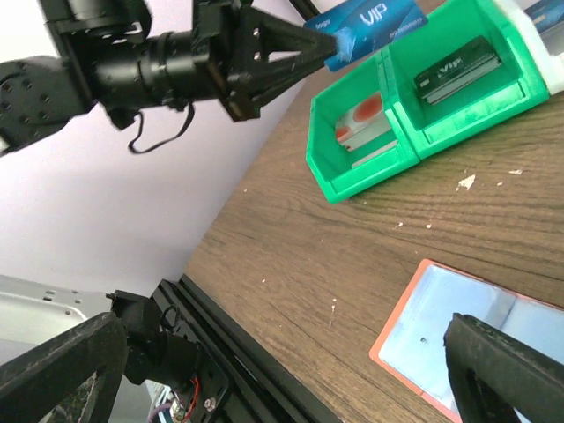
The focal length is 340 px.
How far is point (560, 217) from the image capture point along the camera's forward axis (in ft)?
0.875

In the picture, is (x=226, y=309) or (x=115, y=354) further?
(x=226, y=309)

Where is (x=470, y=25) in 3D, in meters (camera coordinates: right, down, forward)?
(0.231, -0.227, 0.414)

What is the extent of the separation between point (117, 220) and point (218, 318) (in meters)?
0.325

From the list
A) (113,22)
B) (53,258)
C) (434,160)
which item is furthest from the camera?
(53,258)

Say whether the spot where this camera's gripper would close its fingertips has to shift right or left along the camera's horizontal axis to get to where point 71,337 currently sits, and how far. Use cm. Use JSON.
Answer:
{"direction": "left", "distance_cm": 4.8}

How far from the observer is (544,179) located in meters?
0.291

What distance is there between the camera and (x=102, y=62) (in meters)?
0.277

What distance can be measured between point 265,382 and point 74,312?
0.227 meters

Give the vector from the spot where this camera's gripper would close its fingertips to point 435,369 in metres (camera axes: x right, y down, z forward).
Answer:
(0.117, 0.086, 0.164)

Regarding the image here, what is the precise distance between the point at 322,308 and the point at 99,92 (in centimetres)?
30.6

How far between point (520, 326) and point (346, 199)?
25.7 cm

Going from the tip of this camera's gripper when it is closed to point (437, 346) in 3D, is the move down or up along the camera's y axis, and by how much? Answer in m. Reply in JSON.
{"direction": "down", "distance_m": 0.071}

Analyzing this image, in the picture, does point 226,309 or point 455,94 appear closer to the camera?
point 455,94

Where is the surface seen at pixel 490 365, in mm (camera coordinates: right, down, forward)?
(46, 34, 75)

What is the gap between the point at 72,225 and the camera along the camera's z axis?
0.649 meters

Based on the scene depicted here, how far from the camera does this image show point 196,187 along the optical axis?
0.768 metres

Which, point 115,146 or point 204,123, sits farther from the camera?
point 204,123

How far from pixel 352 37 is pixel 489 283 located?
227 mm

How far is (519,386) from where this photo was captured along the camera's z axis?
6.6 centimetres

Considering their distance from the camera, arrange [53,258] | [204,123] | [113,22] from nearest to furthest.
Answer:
1. [113,22]
2. [53,258]
3. [204,123]

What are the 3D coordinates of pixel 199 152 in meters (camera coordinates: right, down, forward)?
(-0.179, -0.132, 0.762)

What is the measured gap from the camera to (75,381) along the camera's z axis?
0.074m

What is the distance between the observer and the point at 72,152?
633 millimetres

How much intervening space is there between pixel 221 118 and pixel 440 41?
0.482 meters

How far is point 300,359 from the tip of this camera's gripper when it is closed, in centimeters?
30.2

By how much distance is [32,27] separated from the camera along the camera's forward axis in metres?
0.560
